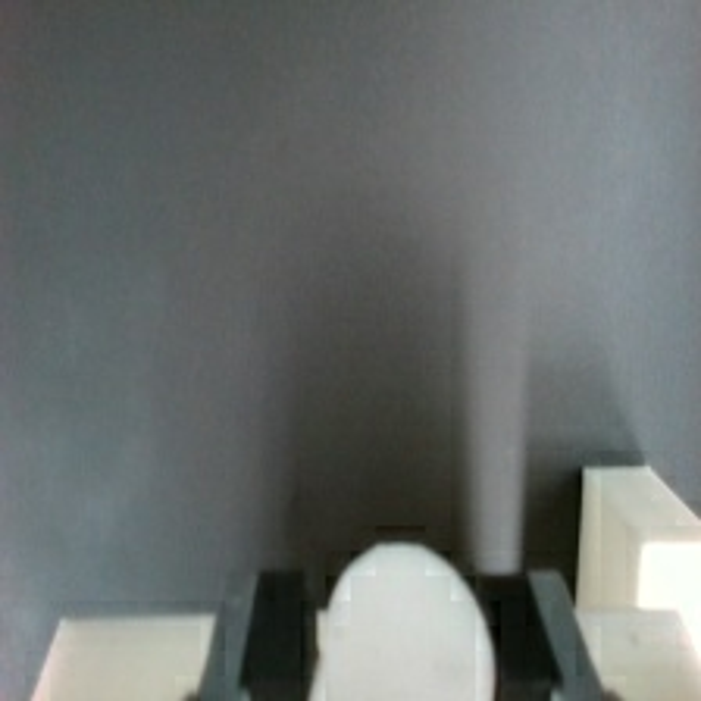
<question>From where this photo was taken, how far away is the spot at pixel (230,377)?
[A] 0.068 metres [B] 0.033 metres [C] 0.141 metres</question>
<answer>C</answer>
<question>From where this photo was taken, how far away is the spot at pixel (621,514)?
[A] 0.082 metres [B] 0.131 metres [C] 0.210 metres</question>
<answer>B</answer>
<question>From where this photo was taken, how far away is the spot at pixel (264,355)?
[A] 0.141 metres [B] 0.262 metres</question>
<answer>A</answer>
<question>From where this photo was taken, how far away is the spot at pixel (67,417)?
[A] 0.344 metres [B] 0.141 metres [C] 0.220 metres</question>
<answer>B</answer>
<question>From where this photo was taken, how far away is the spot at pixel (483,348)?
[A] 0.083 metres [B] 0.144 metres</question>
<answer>B</answer>
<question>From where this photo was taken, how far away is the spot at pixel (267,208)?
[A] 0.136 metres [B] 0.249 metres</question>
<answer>A</answer>
